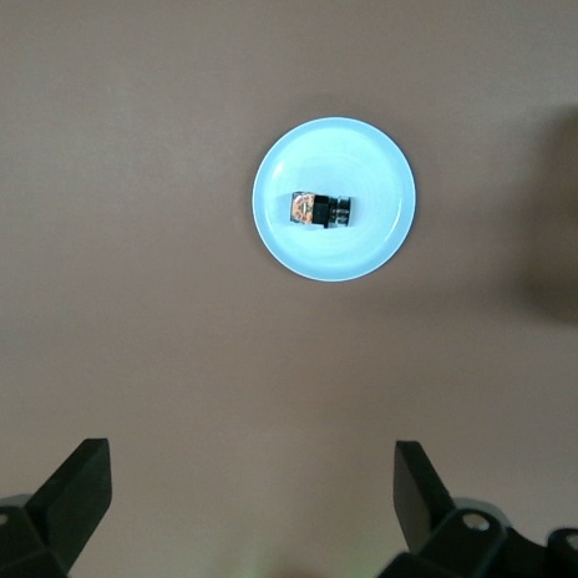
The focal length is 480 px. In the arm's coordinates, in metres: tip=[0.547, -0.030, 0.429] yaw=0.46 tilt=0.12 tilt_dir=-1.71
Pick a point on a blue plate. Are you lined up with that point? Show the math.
Blue plate: at (333, 155)
Spot straight below the gripper: (297, 272)
Error right in the picture ≈ 0.043 m
Error up in the picture ≈ 0.135 m
Picture right, in the arm's axes = (cos(yaw), sin(yaw)) = (cos(0.46), sin(0.46)) = (0.896, 0.444)
Picture up, in the arm's axes = (-sin(yaw), cos(yaw)) = (-0.444, 0.896)
Move = error right * picture right + error up * picture up = 0.043 * (0.896, 0.444) + 0.135 * (-0.444, 0.896) = (-0.021, 0.140) m
New position = tip + move = (0.547, -0.030) + (-0.021, 0.140) = (0.526, 0.110) m
Distance to move = sqrt((-0.021)^2 + 0.140^2) = 0.142 m
Lined up (within 0.02 m)? 0.142 >= 0.02, so no
